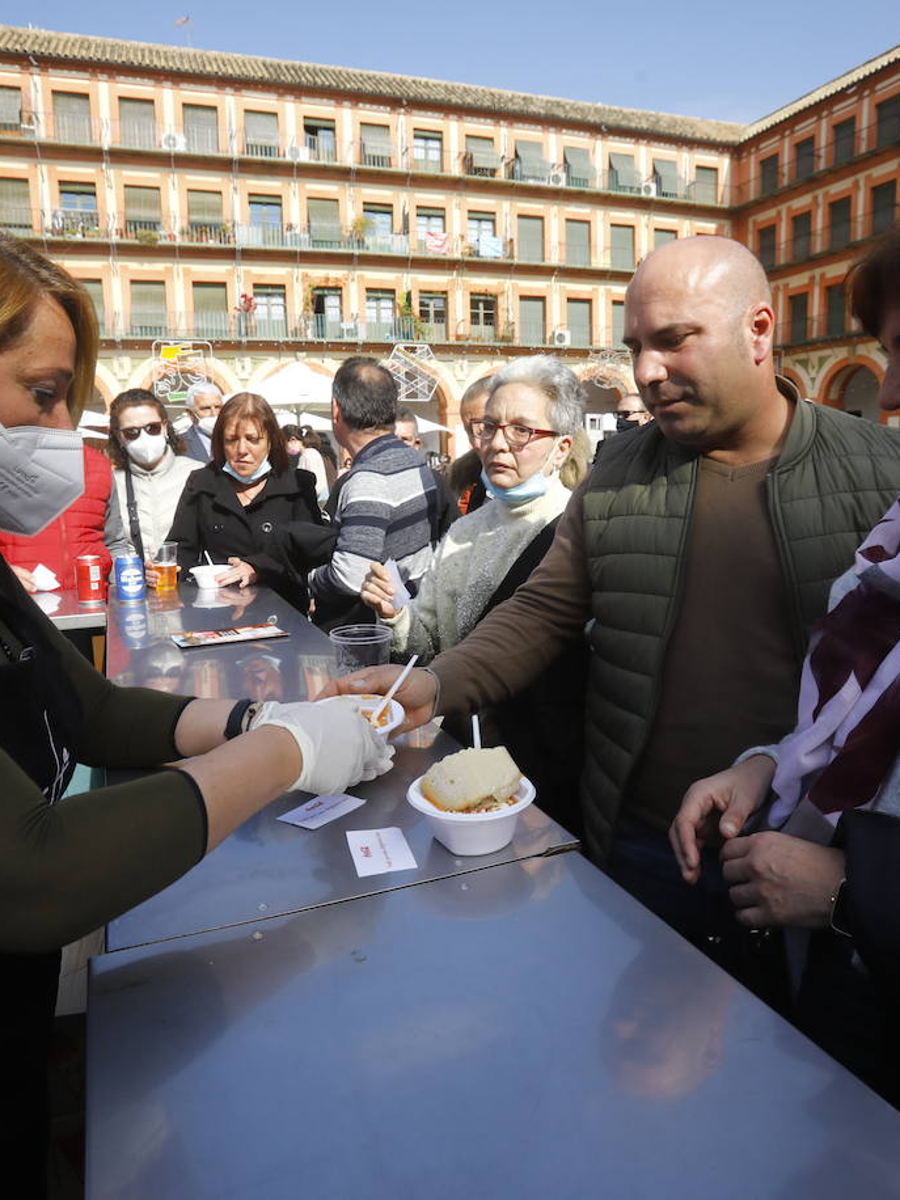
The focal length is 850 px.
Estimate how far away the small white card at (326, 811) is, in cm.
162.3
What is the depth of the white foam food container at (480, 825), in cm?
140.9
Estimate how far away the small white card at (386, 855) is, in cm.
144.5
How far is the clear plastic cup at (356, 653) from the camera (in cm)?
216.8
